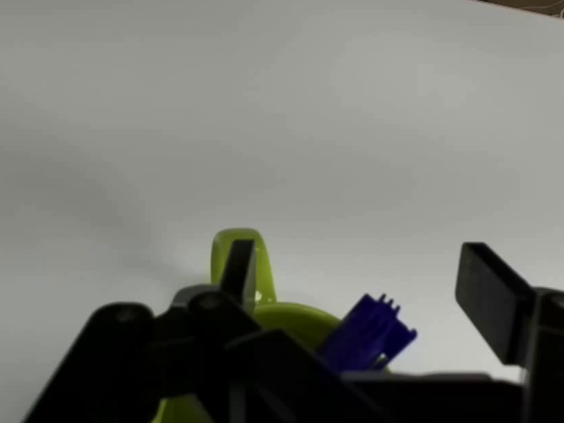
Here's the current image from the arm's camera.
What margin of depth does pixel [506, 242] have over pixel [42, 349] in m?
0.068 m.

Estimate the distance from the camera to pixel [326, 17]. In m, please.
0.320 m.

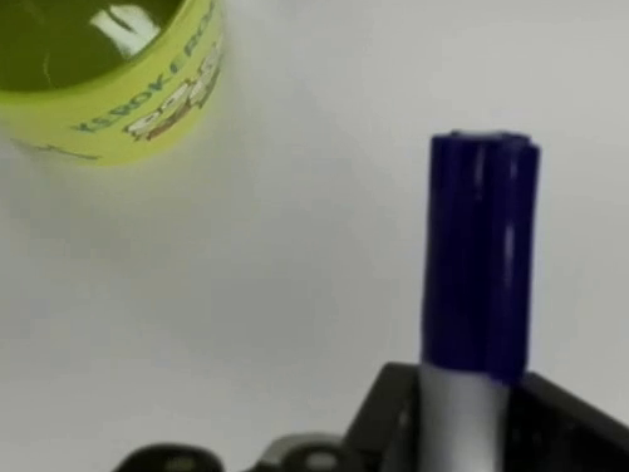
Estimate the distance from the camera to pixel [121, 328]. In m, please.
0.298 m.

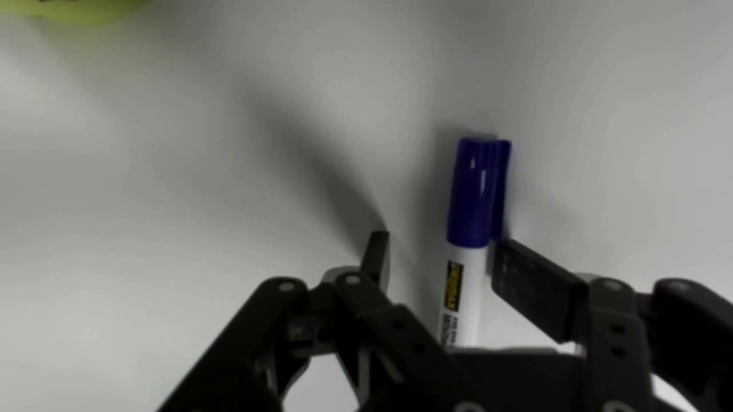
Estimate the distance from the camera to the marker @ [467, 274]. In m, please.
0.157 m.

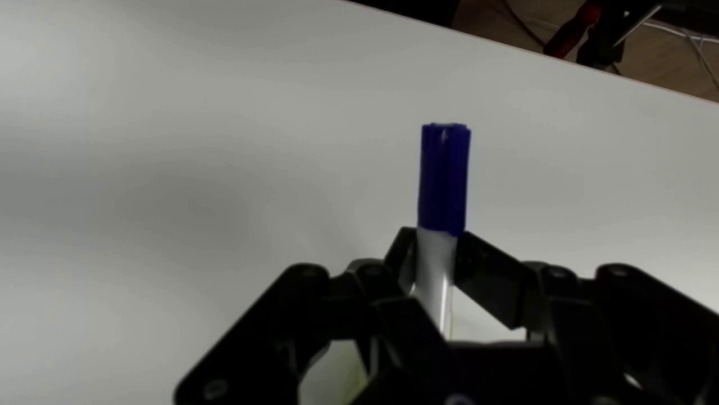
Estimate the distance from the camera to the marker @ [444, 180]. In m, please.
0.154 m.

